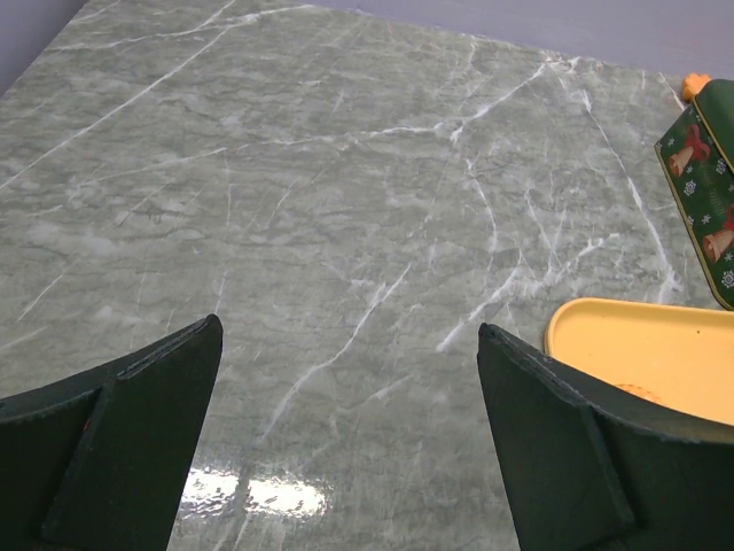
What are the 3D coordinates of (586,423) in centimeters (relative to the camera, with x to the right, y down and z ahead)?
(3.8, 2.5, 7.6)

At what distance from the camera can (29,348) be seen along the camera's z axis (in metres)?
0.218

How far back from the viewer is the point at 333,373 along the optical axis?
23.2 cm

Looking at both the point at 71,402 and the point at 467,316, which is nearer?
the point at 71,402

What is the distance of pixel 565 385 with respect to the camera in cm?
9.2

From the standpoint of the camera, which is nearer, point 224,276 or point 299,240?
point 224,276

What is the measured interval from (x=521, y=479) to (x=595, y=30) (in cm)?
46.0

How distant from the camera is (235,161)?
30.3 centimetres

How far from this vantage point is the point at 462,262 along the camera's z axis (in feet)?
0.925

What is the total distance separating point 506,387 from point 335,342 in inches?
5.26

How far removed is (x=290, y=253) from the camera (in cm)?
26.8

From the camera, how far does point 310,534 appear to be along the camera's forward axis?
0.628 feet

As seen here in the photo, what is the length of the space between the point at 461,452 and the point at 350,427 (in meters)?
0.056

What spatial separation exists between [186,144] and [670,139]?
1.219ft

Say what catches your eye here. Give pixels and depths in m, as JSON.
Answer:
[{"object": "tray", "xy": [642, 350], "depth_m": 0.260}]

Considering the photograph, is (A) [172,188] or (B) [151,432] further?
(A) [172,188]

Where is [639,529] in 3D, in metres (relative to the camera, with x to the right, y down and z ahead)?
(0.040, 0.037, 0.065)

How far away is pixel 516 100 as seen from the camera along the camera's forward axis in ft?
1.261
